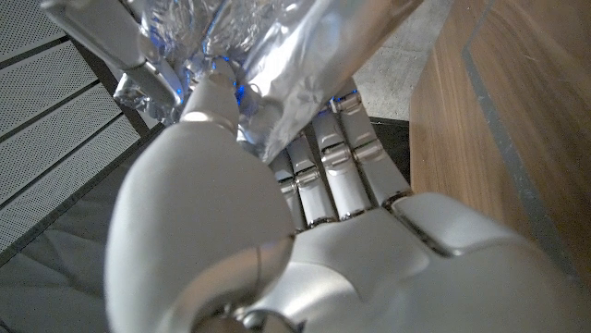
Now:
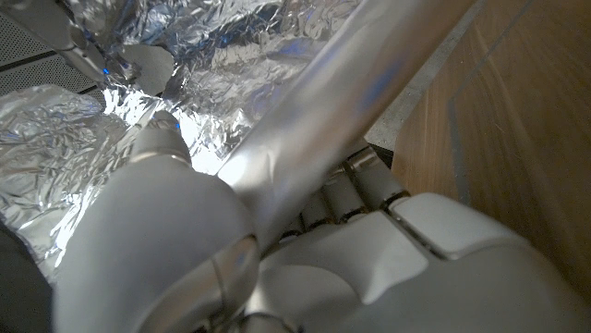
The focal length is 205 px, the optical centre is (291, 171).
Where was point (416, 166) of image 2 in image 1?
[439, 127]
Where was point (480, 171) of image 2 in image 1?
[517, 109]
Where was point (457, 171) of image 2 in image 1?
[489, 117]
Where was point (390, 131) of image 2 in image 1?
[400, 101]
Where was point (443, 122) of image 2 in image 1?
[460, 74]
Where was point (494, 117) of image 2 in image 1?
[521, 50]
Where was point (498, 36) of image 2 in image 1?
out of view
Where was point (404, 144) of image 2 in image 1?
[420, 109]
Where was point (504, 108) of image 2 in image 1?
[532, 36]
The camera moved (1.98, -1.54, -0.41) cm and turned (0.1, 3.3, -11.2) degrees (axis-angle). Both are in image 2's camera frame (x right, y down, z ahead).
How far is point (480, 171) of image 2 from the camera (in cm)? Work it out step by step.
In image 1: (517, 109)
Lens distortion: small
With the camera's turn undone = (517, 109) rotated by (-0.1, -3.3, 11.2) degrees = (499, 154)
Shift in x = 499 - 480 = 19 px
Pixels from centre = 499 - 291 = 208 px
Depth = (focal length · move right - pixels from centre · move ahead) / shift = (205 · 1.98 - 208 · (-0.41)) / 19 = (405.9 - (-85.28)) / 19 = 491.18 / 19 = 25.9 cm
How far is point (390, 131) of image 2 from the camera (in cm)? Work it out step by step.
In image 1: (400, 101)
Lens distortion: small
With the camera's turn undone = (400, 101) rotated by (-0.1, -3.3, 11.2) degrees = (396, 124)
Shift in y = 124 - 131 = -7 px, too small to triangulate
Depth ≈ 76.0 cm
